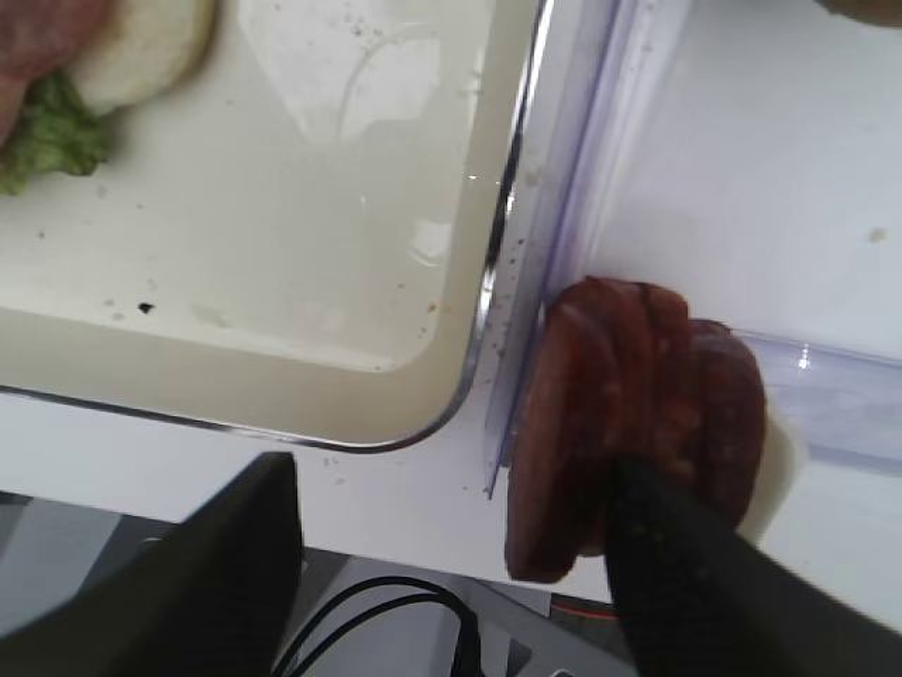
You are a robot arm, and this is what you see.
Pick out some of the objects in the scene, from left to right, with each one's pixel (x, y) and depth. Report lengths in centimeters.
- brown round object: [37, 37], 13.8 cm
- green lettuce: [54, 131], 15.1 cm
- white bread bun: [143, 48], 14.9 cm
- white tray: [291, 240], 18.0 cm
- brown round object: [570, 421], 11.9 cm
- brown round object: [618, 305], 13.9 cm
- brown round object: [677, 416], 12.9 cm
- brown round object: [732, 391], 13.3 cm
- clear plastic container: [742, 158], 16.7 cm

